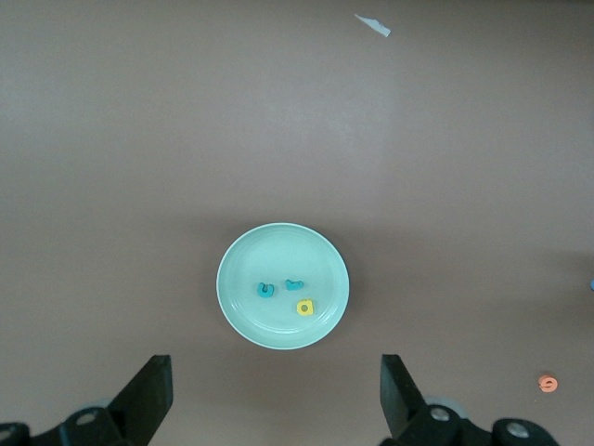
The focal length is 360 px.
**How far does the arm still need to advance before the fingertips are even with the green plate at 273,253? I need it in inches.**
15.2 inches

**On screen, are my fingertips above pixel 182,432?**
Yes

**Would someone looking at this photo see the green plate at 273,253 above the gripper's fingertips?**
Yes

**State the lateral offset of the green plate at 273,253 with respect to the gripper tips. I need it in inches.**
Left 1.2 inches

